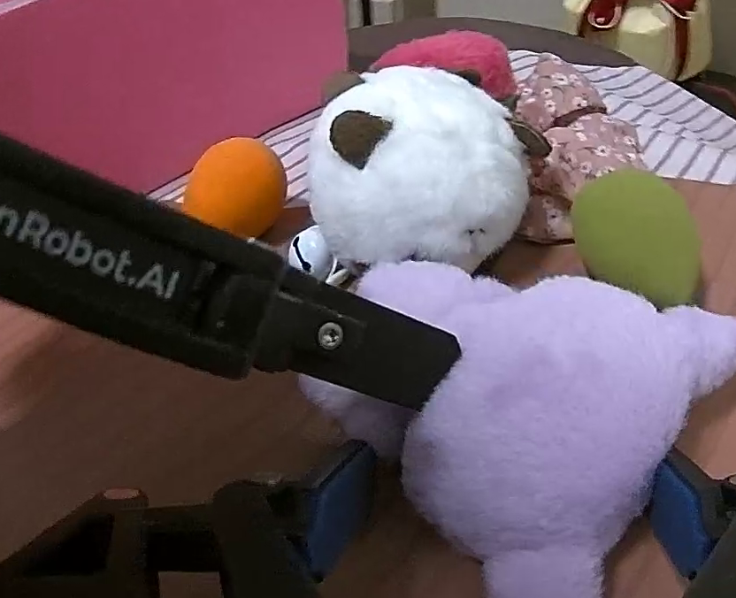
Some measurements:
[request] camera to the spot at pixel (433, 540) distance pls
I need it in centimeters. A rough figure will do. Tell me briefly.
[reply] 15 cm from the camera.
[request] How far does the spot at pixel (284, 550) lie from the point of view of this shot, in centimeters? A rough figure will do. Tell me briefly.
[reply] 8 cm.
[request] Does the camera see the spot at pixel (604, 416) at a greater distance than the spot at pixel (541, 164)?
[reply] no
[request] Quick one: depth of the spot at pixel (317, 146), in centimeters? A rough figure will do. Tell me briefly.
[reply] Depth: 21 cm.
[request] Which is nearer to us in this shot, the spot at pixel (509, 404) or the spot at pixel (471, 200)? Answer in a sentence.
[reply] The spot at pixel (509, 404) is in front.
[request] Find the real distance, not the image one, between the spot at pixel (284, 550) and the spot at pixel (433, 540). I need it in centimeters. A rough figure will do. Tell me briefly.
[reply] 8 cm
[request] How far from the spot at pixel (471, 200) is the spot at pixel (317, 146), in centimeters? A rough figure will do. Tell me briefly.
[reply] About 5 cm, straight-line.
